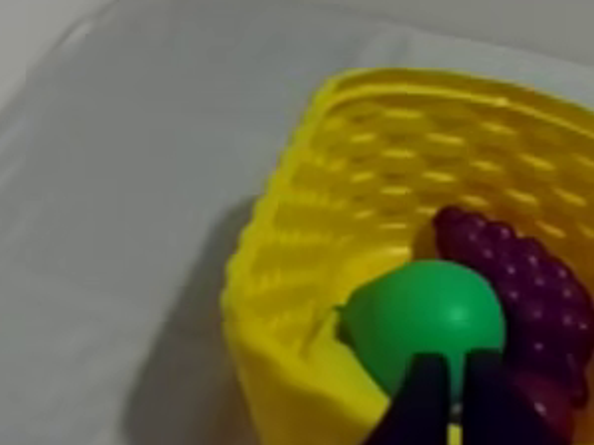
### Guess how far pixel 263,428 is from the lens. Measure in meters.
Around 0.279 meters.

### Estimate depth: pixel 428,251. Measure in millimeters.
Around 433 millimeters.

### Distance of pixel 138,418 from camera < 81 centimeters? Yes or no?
Yes.

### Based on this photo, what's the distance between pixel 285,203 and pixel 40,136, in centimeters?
Around 25.7 centimeters.

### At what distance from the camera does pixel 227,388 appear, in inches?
Around 14.2 inches.

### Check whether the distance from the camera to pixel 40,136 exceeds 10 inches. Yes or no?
Yes.

